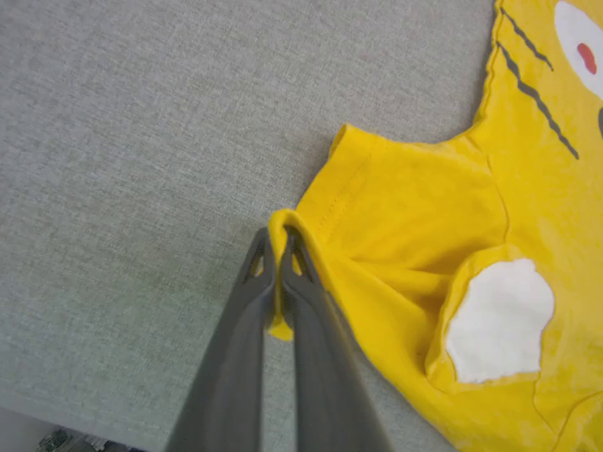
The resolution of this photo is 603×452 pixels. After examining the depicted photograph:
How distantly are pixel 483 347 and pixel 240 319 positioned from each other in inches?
5.16

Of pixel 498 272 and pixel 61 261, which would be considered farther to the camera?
pixel 498 272

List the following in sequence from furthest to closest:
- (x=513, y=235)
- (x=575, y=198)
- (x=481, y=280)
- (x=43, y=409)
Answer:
(x=575, y=198) > (x=513, y=235) > (x=481, y=280) > (x=43, y=409)

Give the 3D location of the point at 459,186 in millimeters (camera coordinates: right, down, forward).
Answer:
(72, -19, 148)

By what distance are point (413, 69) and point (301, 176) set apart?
86 millimetres

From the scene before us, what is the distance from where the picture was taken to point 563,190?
19.0cm

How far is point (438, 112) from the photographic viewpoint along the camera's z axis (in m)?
0.16

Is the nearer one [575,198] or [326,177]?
[326,177]

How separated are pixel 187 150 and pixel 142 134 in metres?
0.02

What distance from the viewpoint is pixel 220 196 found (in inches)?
4.74

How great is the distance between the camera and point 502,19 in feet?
0.61

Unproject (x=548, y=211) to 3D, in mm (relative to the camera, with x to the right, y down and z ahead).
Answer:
(138, -8, 182)

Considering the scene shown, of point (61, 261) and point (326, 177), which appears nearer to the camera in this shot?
point (61, 261)

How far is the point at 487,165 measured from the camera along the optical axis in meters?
0.16

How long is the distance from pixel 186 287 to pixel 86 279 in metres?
0.04

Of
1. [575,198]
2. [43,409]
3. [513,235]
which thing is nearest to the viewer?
[43,409]

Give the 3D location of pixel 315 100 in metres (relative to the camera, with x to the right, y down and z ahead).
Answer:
(0.006, -0.057, 0.138)

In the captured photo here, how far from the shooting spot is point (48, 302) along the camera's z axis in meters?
0.10

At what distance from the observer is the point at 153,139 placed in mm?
113

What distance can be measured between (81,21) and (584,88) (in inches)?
11.56

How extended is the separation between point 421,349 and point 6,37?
21.0 centimetres

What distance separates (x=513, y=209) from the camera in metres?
0.17

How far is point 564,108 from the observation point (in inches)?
7.88
